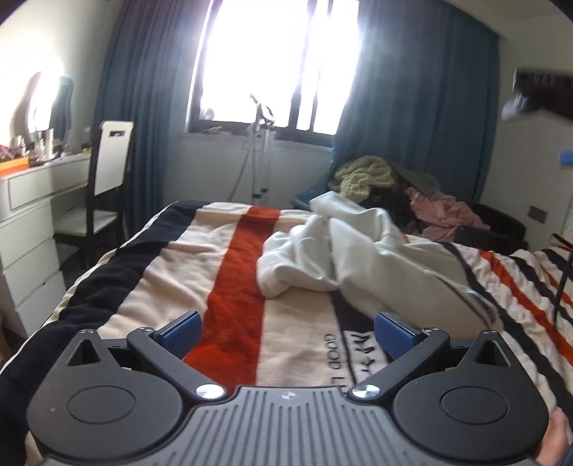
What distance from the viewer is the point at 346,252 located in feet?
1.643

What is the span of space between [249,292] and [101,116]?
2120 millimetres

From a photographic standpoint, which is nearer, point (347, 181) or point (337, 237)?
point (337, 237)

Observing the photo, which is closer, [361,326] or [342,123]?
[361,326]

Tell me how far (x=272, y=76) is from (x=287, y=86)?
5.87 inches

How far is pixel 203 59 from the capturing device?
1.659 meters

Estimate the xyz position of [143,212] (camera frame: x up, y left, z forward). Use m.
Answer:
(0.315, 1.109, 1.832)

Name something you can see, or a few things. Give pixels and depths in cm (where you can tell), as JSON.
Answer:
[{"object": "striped blanket", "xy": [229, 287], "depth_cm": 45.6}, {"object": "crumpled white garment", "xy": [337, 255], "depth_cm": 52.2}, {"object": "white dresser", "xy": [32, 222]}]

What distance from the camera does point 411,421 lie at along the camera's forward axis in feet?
0.156

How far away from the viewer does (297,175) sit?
1949 mm

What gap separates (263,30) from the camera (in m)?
1.618

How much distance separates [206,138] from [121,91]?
0.850 meters

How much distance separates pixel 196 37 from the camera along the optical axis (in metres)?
1.496

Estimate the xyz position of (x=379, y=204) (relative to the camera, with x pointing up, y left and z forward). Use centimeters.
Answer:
(29.1, -54.5, 153.0)

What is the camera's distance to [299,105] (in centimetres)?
189.5

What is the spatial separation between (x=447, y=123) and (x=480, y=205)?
0.778 metres

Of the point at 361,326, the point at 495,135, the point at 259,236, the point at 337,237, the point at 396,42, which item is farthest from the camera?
the point at 495,135

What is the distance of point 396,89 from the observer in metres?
1.647
